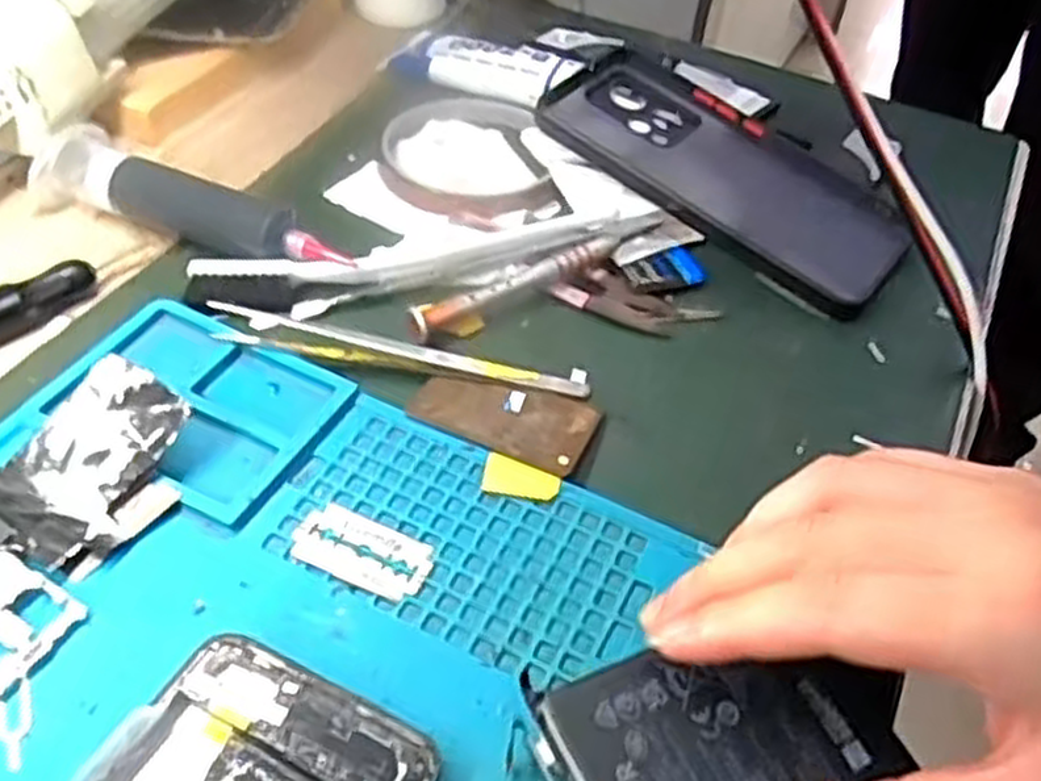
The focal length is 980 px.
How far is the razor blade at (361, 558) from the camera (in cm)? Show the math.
Opposite edges: (298, 525), (425, 582)
True size ≈ 4.2 cm
Size in the image = √((425 − 298)² + (582 − 525)²) = 139 px
Distance from the camera = focal length × true size ÷ size in the image = 980 × 4.2 ÷ 139 = 29.6 cm
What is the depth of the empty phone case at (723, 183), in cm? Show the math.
Opposite edges: (574, 79), (889, 280)
True size ≈ 16.6 cm
Size in the image = √((889 − 574)² + (280 − 79)²) = 374 px
Distance from the camera = focal length × true size ÷ size in the image = 980 × 16.6 ÷ 374 = 43.5 cm
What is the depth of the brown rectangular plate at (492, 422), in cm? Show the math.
Opposite edges: (425, 382), (589, 446)
True size ≈ 6.1 cm
Size in the image = √((589 − 425)² + (446 − 382)²) = 176 px
Distance from the camera = focal length × true size ÷ size in the image = 980 × 6.1 ÷ 176 = 34.0 cm
